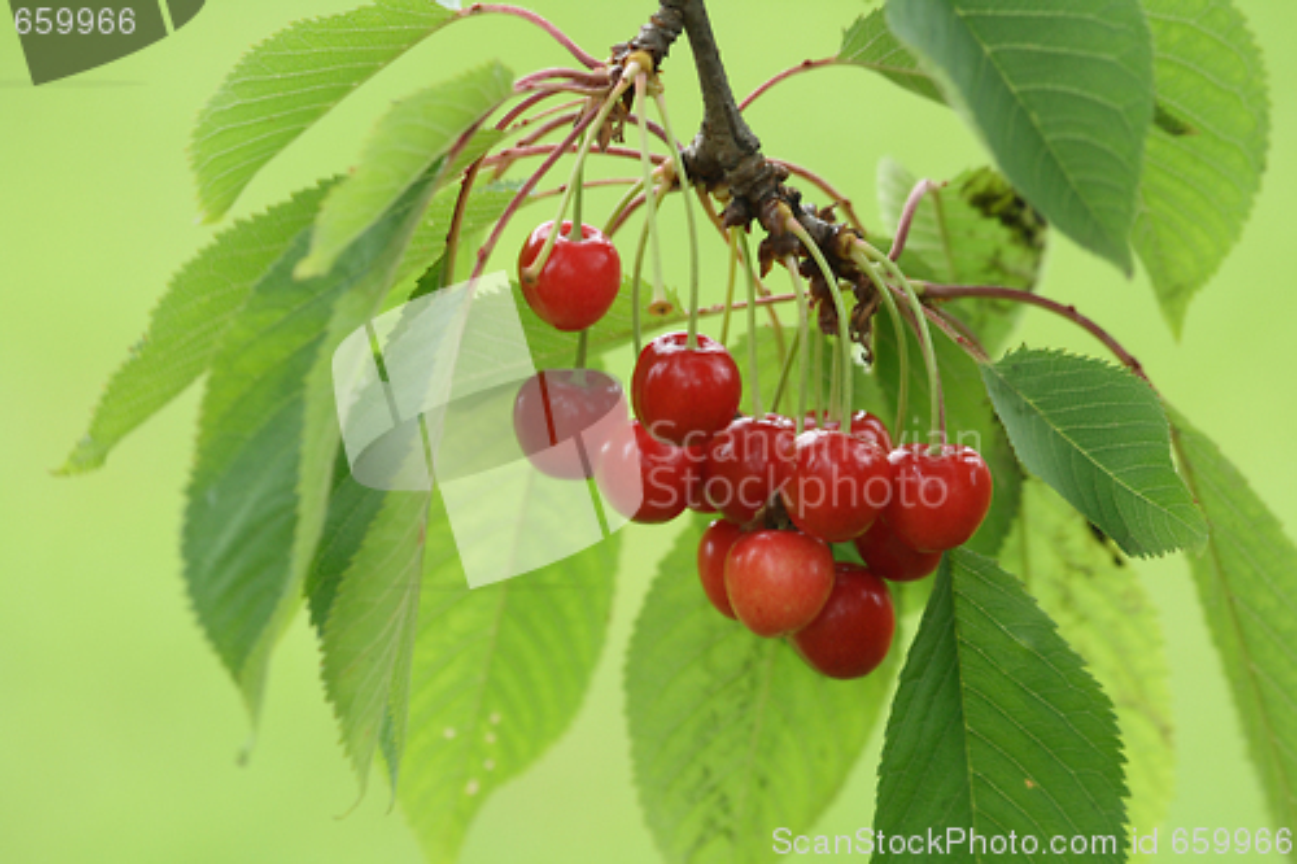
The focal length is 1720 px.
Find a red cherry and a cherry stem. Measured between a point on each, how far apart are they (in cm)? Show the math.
Red cherry: pixel (566, 419), depth ~ 36.3 cm
Cherry stem: pixel (688, 214), depth ~ 34.7 cm
Difference in the image plane ~ 4.8 cm
Depth difference = 36.3 - 34.7 = 1.6 cm
Total distance = sqrt(difference in the image plane**2 + depth difference**2) = sqrt(4.8**2 + 1.6**2) = 5.1 cm
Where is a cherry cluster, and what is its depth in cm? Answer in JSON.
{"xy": [743, 473], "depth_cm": 35.7}
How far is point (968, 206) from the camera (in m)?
0.487
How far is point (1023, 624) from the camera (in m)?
0.361
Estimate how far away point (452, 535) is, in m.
0.422
